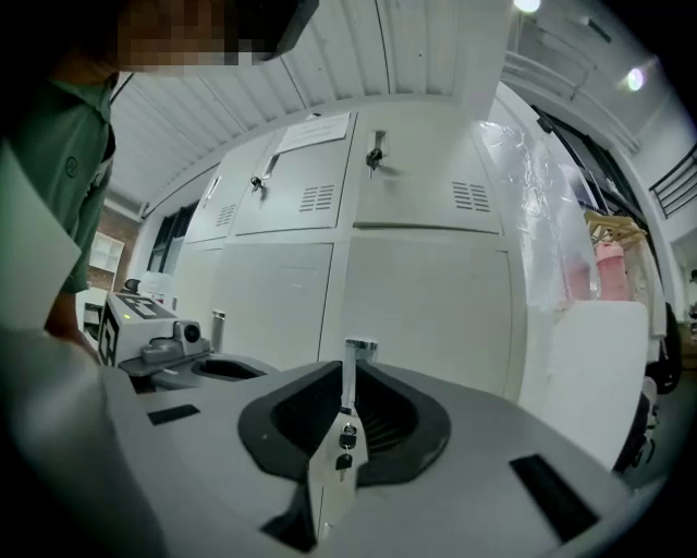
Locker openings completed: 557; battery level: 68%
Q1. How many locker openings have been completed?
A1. 557 locker openings have been completed.

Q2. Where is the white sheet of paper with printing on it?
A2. It is on the upper part of a locker, near the top edge.

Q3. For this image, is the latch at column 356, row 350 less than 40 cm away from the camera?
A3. Yes.

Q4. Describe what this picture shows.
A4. A wide-angle view shows a grey gripper in front of pale metal lockers with keys in their locks, with a person in a green shirt at the left and clear plastic sheeting and a pink item at the right.

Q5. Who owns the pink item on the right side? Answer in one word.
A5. Unknown

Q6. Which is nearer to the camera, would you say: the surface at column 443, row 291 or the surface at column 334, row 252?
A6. The surface at column 443, row 291.

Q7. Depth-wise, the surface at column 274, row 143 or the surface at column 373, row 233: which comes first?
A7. The surface at column 373, row 233.

